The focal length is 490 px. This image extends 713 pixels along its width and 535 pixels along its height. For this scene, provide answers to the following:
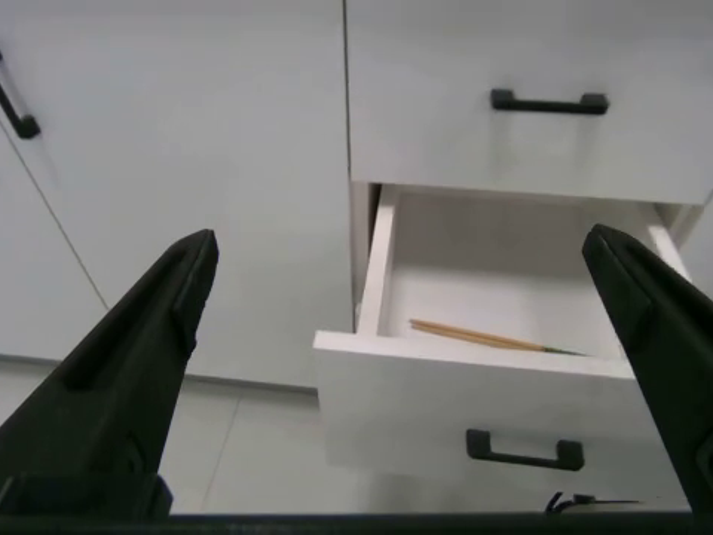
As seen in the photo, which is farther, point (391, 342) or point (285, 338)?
point (285, 338)

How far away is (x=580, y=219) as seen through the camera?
75.3 cm

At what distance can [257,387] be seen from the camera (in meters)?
0.943

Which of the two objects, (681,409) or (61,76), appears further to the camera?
(61,76)

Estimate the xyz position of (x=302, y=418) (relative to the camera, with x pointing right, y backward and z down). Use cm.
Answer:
(-10.0, -89.9, 28.1)

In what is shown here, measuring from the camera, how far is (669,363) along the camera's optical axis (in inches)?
3.66

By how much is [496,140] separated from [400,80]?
4.49 inches

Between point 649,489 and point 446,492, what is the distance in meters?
0.403

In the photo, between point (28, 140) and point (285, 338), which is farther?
point (285, 338)

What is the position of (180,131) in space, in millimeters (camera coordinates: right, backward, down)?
(-189, -527, -146)

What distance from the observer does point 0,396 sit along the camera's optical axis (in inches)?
37.95

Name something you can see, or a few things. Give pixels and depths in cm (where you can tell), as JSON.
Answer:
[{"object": "chopsticks", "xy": [490, 339]}, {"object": "drawer", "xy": [476, 375], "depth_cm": 38.0}]

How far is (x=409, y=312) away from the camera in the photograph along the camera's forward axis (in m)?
0.629

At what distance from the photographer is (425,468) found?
48.6 cm

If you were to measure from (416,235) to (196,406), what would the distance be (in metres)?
0.537

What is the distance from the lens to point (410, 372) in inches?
15.25

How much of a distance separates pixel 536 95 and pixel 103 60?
16.58 inches

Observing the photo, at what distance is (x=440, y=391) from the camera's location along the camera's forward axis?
1.314ft
